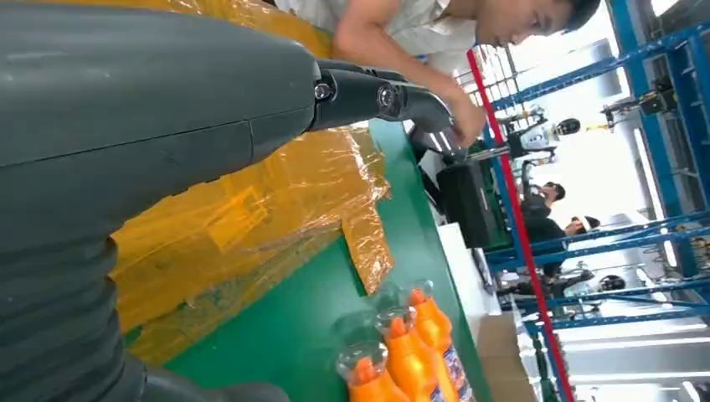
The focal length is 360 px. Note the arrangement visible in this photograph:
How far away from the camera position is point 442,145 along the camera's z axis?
0.82 m

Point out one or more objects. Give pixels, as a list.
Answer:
- crinkled sheet [250,219]

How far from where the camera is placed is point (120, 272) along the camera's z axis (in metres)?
0.24

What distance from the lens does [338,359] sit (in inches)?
15.68

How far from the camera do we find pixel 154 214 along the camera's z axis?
27.0cm
